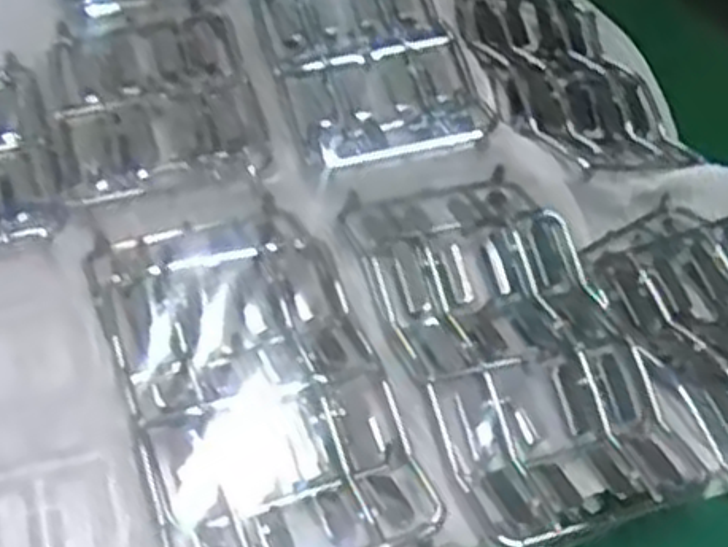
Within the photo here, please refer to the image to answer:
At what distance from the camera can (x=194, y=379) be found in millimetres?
409

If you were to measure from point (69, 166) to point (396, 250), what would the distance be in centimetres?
18.4

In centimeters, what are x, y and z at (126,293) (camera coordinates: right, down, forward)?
(-9.3, 0.8, 43.6)

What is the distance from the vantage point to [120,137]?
534 millimetres

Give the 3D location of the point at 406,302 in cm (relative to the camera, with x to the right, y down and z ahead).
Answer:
(1.7, 1.2, 43.1)

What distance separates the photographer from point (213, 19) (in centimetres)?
60.9

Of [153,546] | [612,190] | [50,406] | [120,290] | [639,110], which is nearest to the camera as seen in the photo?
[153,546]

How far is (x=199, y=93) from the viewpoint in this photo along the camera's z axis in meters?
0.554

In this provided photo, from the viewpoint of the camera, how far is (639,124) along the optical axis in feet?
1.839

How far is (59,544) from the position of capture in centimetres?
35.5

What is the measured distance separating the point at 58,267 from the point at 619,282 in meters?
0.240

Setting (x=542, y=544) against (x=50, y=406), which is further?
(x=50, y=406)

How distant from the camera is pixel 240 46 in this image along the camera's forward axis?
22.57 inches

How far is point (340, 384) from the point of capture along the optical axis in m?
0.386

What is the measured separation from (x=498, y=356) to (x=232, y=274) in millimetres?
113

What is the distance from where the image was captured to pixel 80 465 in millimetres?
369

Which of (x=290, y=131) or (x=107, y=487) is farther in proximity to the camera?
(x=290, y=131)

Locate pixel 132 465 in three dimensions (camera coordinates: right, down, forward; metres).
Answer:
(-0.077, 0.065, 0.367)

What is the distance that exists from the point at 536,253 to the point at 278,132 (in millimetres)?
147

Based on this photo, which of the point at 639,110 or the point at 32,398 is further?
the point at 639,110

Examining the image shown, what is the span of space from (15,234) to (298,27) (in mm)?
184

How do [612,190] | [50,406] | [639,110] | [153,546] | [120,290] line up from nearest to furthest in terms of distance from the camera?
[153,546]
[50,406]
[120,290]
[612,190]
[639,110]

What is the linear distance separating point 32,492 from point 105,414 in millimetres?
35
